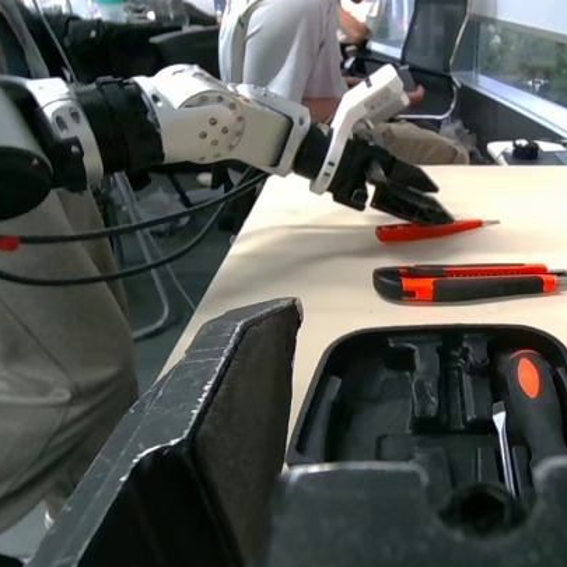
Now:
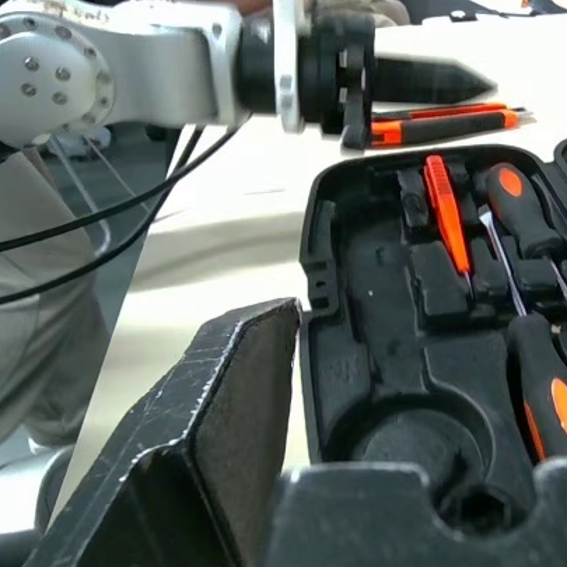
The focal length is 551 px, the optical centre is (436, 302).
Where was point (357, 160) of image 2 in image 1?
[376, 329]
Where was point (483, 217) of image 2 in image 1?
[496, 417]
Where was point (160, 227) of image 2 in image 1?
hidden
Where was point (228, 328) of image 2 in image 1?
on the gripper
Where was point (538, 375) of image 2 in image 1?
out of view
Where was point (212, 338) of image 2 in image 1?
on the gripper
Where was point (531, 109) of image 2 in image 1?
out of view
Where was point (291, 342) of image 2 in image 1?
on the gripper
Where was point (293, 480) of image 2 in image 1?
on the gripper
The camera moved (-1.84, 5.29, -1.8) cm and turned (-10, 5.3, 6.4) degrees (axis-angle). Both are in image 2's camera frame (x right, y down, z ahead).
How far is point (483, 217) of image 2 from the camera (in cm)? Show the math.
Match in image 1: (496, 417)
Lens distortion: small
With the camera's turn undone = (496, 417) rotated by (10, -5.3, -6.4) degrees = (451, 315)
Disparity in y = 315 - 217 = 98 px
Pixels from centre = 315 - 302 = 13 px
Depth = (focal length × move down - pixels from centre × move ahead) / disparity = (551 × 5.29 - 13 × (-1.8)) / 98 = (2914.79 - (-23.4)) / 98 = 2938.19 / 98 = 30.0 cm
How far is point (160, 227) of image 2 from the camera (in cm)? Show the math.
Match in image 1: hidden, so can't triangulate
Estimated depth ≈ 33.6 cm
